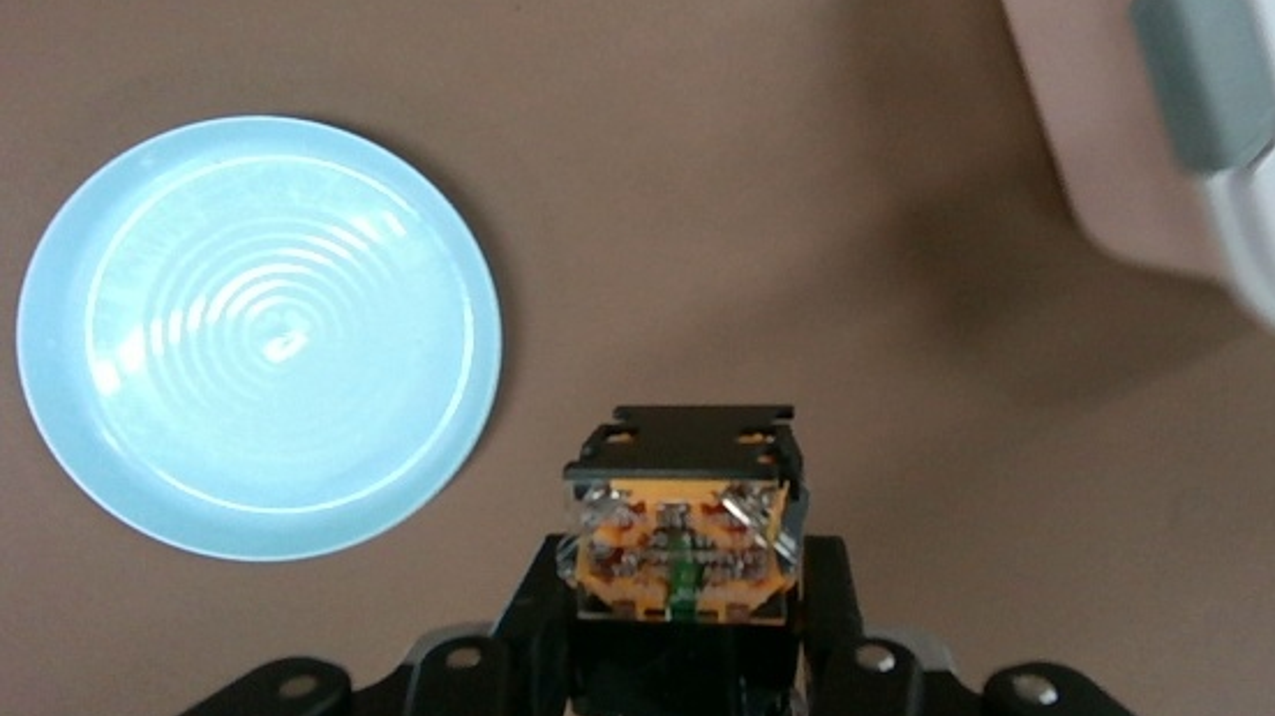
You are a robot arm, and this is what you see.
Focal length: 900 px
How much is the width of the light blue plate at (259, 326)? 0.185 m
